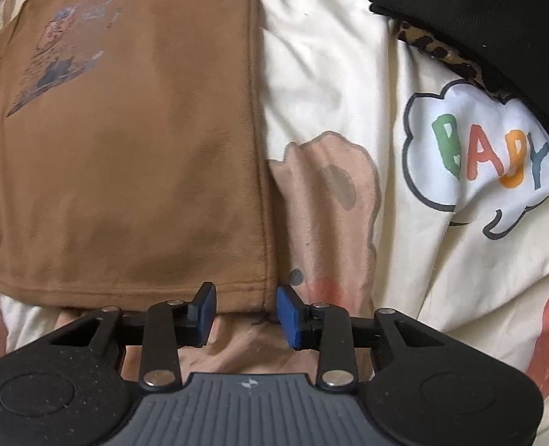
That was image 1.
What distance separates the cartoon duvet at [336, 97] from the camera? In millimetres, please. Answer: 160mm.
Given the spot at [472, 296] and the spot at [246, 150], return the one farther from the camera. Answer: The spot at [246, 150].
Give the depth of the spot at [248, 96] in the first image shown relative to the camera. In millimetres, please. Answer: 175mm.
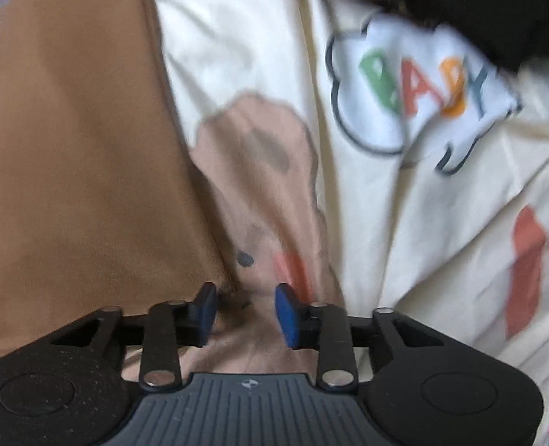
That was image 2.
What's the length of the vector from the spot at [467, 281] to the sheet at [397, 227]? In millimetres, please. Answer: 53mm.
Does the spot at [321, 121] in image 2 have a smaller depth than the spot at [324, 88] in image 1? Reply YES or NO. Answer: YES.
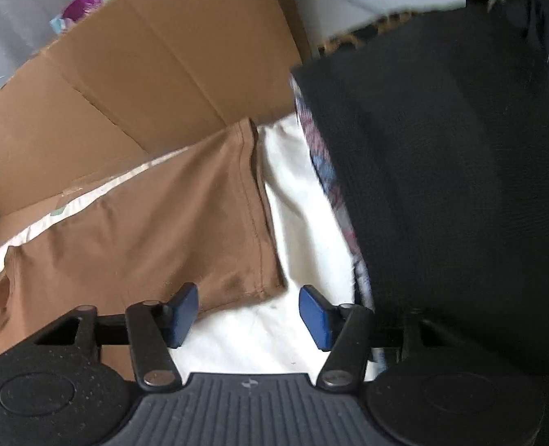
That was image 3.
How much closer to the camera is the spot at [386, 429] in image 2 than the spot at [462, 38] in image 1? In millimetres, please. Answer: 83mm.
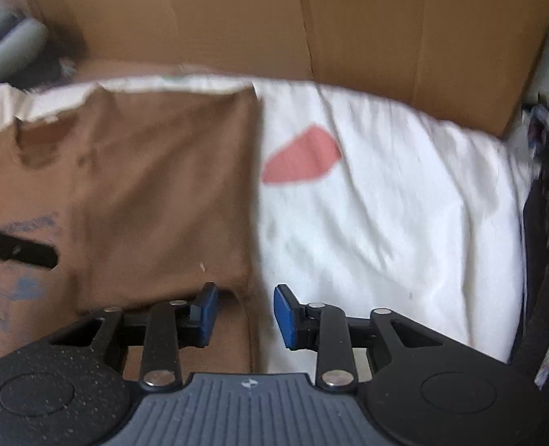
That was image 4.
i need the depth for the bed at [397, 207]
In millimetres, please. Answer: 217mm.
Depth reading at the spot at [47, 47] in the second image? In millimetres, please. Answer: 134mm.
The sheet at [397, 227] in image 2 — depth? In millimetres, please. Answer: 129mm.
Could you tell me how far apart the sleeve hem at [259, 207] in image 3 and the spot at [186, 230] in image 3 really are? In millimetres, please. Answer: 72mm.
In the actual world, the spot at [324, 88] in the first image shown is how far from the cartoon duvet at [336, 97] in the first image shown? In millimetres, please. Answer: 10mm.
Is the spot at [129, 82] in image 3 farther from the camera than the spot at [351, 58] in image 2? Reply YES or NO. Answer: YES.
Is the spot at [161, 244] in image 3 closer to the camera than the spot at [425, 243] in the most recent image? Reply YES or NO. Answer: NO.
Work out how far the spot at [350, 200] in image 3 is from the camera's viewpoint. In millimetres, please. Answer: 137mm.
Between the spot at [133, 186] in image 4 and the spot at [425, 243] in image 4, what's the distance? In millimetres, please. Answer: 245mm.
